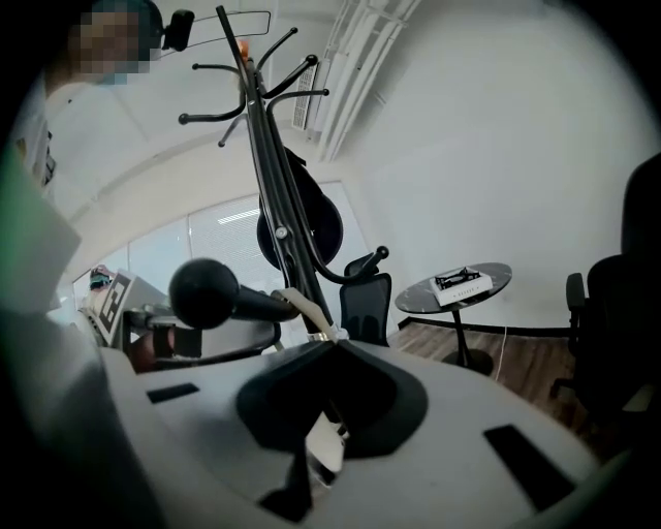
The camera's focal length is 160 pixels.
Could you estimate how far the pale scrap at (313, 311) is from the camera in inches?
approx. 4.5 in
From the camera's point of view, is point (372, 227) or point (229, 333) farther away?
point (372, 227)
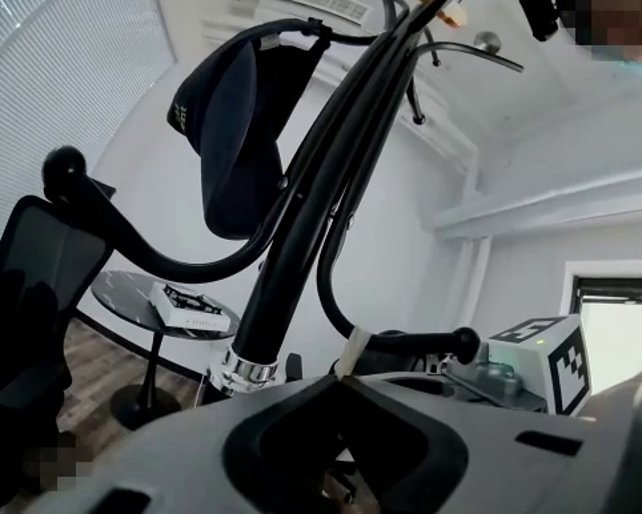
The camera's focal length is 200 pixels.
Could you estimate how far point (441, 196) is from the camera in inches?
approx. 73.9 in
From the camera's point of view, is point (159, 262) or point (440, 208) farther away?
point (440, 208)
